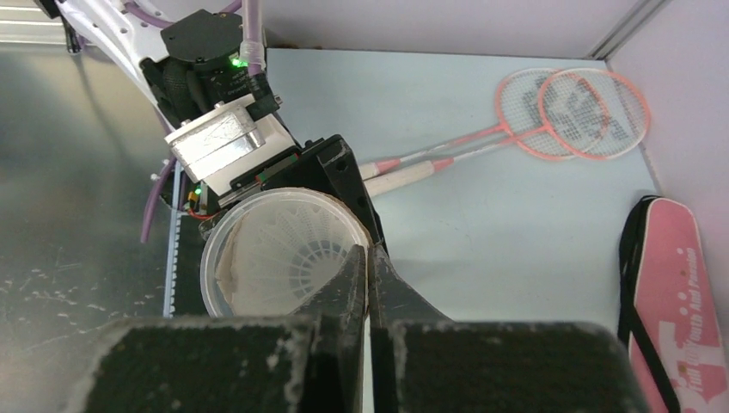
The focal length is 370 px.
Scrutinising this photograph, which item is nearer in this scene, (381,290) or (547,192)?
(381,290)

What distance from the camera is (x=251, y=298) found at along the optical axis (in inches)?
6.05

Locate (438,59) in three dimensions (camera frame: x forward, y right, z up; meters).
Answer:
(0.717, 0.138, 0.286)

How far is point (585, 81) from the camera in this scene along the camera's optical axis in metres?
0.746

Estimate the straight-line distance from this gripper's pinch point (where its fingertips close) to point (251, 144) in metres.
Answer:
0.094

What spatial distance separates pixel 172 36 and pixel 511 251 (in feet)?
1.766

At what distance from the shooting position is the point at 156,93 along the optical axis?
330mm

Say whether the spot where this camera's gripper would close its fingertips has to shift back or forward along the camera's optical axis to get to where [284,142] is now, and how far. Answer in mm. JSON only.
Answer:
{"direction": "forward", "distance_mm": 90}

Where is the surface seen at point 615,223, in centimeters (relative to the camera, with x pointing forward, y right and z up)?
(64.9, 43.9, -2.9)

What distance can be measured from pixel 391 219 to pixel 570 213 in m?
0.320

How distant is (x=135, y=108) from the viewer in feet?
1.909

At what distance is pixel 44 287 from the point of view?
47.1 cm

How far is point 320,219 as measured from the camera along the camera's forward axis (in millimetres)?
154

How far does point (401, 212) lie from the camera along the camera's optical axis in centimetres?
59.0

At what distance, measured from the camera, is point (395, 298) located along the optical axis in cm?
8.9

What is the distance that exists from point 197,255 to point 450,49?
2.043 feet

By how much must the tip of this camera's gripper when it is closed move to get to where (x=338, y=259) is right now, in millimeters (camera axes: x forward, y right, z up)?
(4, -11, -4)

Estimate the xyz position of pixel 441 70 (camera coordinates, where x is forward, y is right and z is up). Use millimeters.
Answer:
(707, 141, 260)

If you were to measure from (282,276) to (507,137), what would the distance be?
0.611 m

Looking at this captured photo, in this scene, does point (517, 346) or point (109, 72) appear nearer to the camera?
point (517, 346)

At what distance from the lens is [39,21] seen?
59.9cm

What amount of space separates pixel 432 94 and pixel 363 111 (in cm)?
14.1

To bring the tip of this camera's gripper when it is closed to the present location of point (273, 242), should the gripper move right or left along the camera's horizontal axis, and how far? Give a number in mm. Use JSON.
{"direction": "left", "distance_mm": 39}

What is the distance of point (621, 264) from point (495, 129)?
1.027 ft

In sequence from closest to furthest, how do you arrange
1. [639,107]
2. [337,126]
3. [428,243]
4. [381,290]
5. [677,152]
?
[381,290] → [428,243] → [337,126] → [677,152] → [639,107]

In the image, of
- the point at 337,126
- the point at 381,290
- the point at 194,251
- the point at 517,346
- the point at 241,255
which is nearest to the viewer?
the point at 517,346
